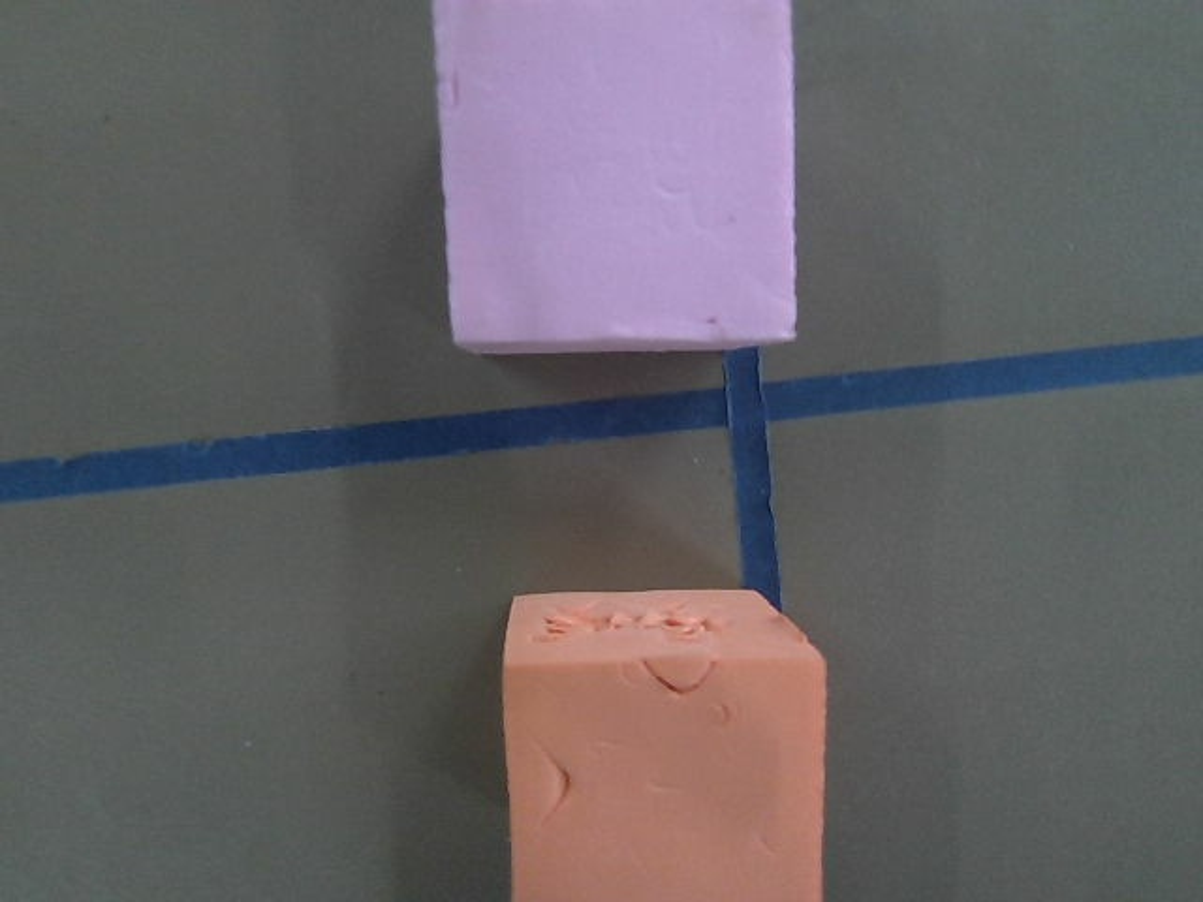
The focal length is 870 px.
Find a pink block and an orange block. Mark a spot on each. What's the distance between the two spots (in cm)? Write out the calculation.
Pink block: pixel (609, 170), depth ≈ 15.1 cm
Orange block: pixel (662, 754), depth ≈ 15.9 cm
Offset in the image plane ≈ 10.5 cm
Depth offset = 15.9 - 15.1 = 0.8 cm
Total distance = √(offset in the image plane² + depth offset²) = √(10.5² + 0.8²) = 10.5 cm
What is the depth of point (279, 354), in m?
0.205
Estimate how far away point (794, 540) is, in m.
0.220
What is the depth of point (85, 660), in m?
0.209
